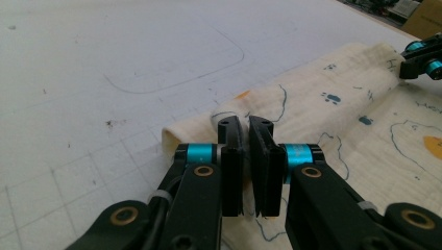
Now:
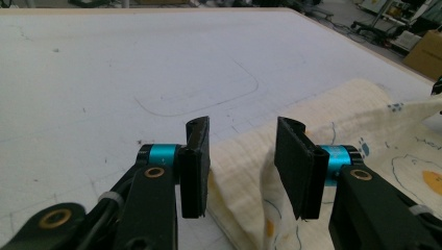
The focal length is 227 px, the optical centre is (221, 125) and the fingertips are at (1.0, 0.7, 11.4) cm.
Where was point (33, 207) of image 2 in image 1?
out of view
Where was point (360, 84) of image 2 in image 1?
[356, 49]
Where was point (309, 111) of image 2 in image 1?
[299, 79]
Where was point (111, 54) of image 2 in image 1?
[77, 30]
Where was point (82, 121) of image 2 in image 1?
[42, 103]
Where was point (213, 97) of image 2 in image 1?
[193, 70]
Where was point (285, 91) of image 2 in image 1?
[273, 59]
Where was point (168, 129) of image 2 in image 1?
[142, 107]
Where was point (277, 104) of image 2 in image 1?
[265, 74]
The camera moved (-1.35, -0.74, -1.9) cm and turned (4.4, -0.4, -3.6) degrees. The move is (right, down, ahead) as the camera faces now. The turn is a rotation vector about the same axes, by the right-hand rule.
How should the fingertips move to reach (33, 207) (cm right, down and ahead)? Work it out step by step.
Match in image 1: out of view, so can't triangulate
Depth ≈ 12.6 cm
Right of the camera ≈ -10.5 cm
Down from the camera ≈ 4.7 cm
From the fingertips = (right, down, depth) - fingertips = (-10.5, 4.7, 12.6) - (1.0, 0.7, 11.4) = (-11.5, 4.0, 1.2) cm
Would closing now pinch that exact spot? no
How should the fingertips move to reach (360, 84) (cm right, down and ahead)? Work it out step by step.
Match in image 1: (356, 49)
Lens distortion: small
With the camera's turn undone = (356, 49) rotated by (-4.4, 0.4, 3.6) degrees = (359, 76)
Shift in y = 76 - 84 = -8 px, too small to triangulate
Depth ≈ 28.2 cm
Right of the camera ≈ 17.4 cm
Down from the camera ≈ -5.0 cm
From the fingertips = (right, down, depth) - fingertips = (17.4, -5.0, 28.2) - (1.0, 0.7, 11.4) = (16.4, -5.7, 16.8) cm
Would closing now pinch that exact spot? no
